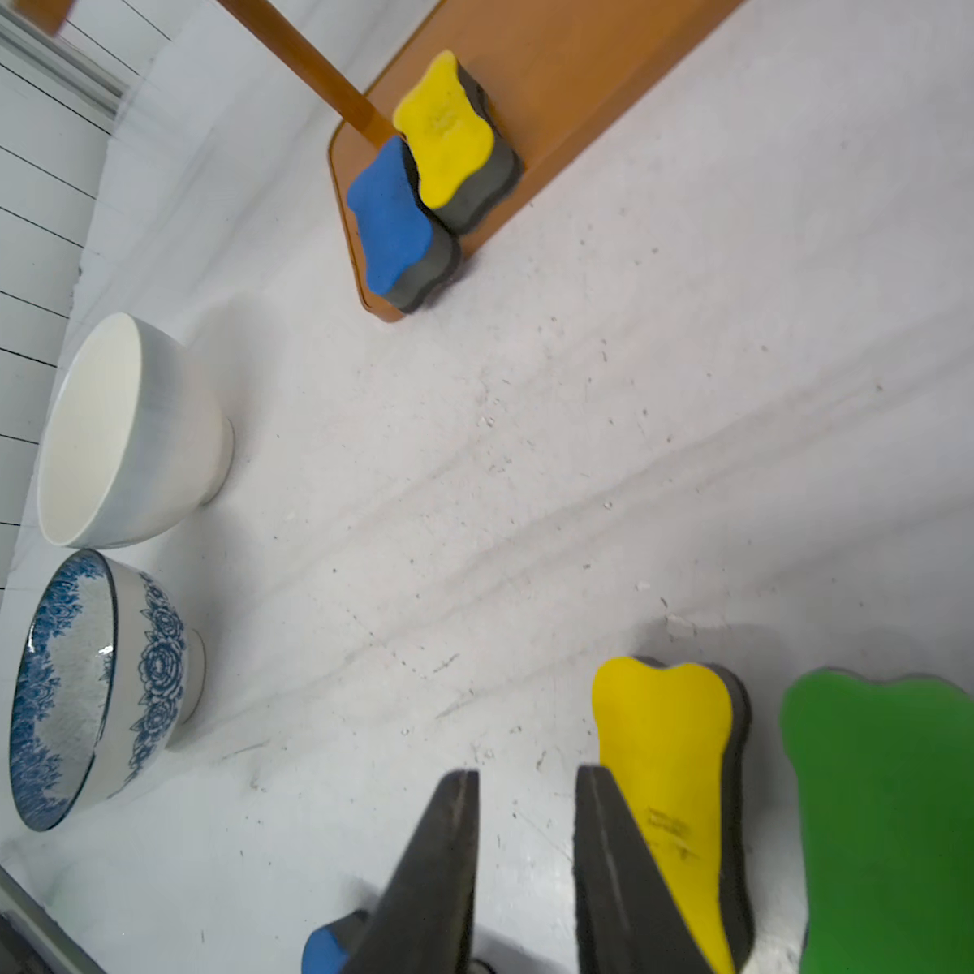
the blue eraser at column 408, row 245 target offset from the jaw tips (inches)	left: 1.9; up: 2.8; forward: 6.9
fingertip-to-white bowl at column 137, row 434 distance (inches)	10.1
fingertip distance (the blue-patterned bowl at column 78, row 698) (inches)	13.1
